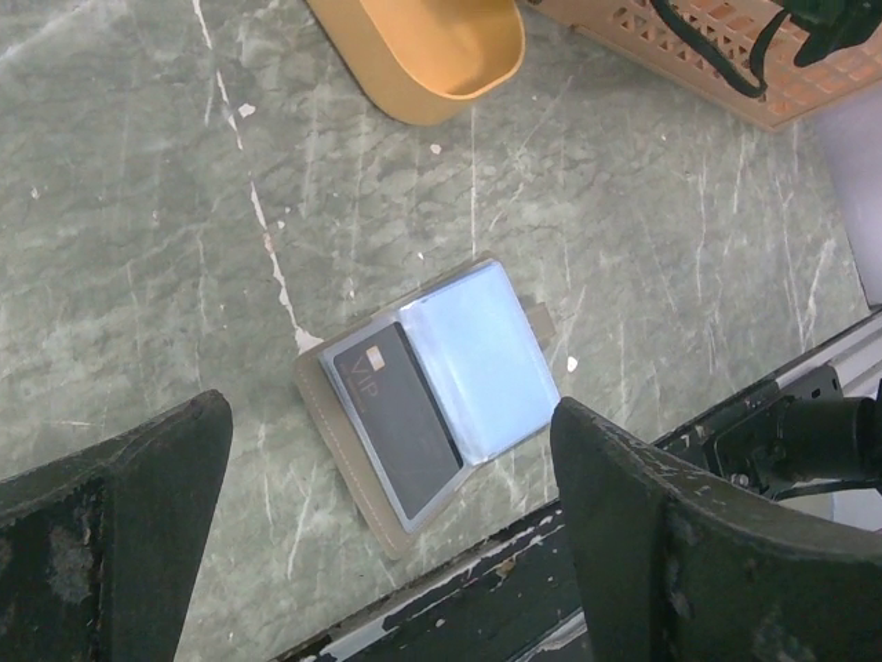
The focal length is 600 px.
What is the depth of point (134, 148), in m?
0.270
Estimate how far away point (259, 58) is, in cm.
30.7
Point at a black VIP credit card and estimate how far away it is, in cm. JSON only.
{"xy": [408, 437], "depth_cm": 28.8}
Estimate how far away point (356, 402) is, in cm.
27.1
